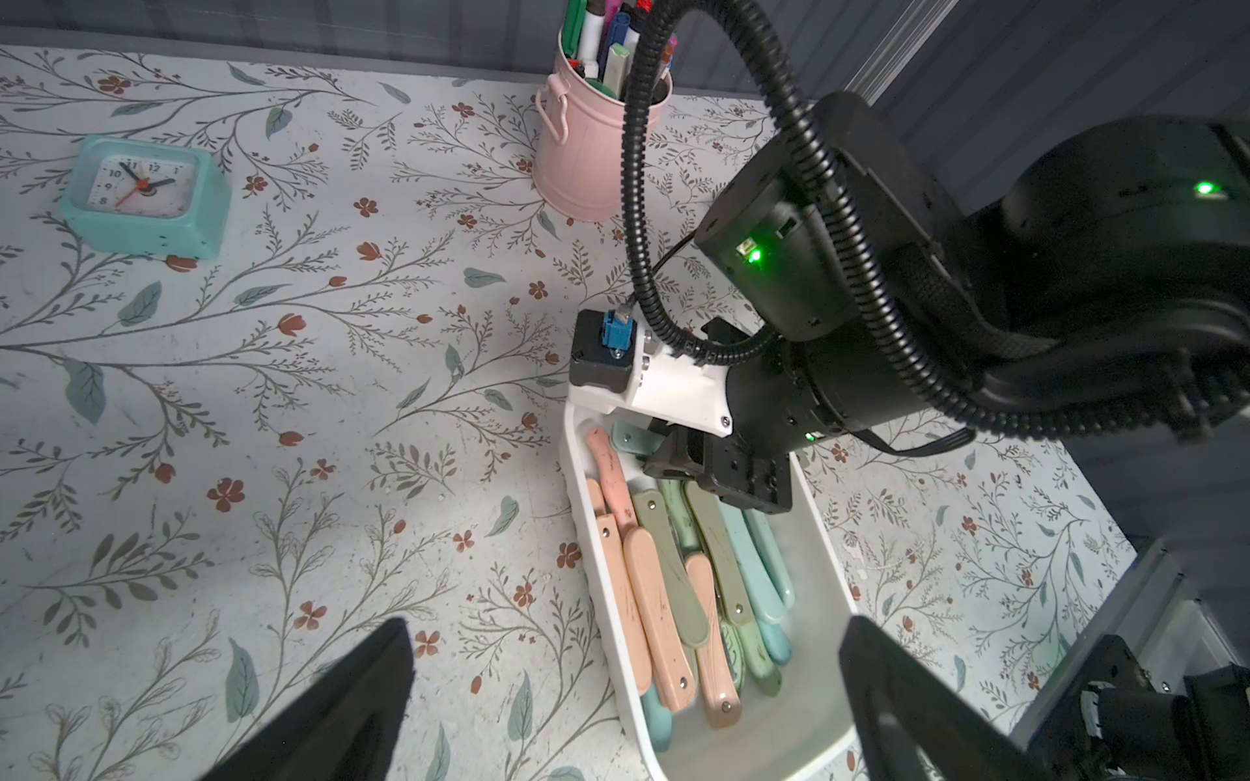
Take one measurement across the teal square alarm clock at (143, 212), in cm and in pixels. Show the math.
True size ≈ 6.7 cm
Edge pixels: (138, 253), (152, 142)
Size in the image = √((152 − 138)² + (253 − 142)²) = 112 px
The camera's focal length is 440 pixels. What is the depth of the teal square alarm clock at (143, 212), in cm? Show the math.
Distance from the camera = focal length × true size ÷ size in the image = 440 × 6.7 ÷ 112 = 26.3 cm
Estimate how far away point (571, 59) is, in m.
0.326
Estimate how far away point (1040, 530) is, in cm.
48.0
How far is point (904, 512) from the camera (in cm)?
41.9
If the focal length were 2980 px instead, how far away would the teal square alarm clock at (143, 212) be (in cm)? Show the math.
Distance from the camera = focal length × true size ÷ size in the image = 2980 × 6.7 ÷ 112 = 178.3 cm
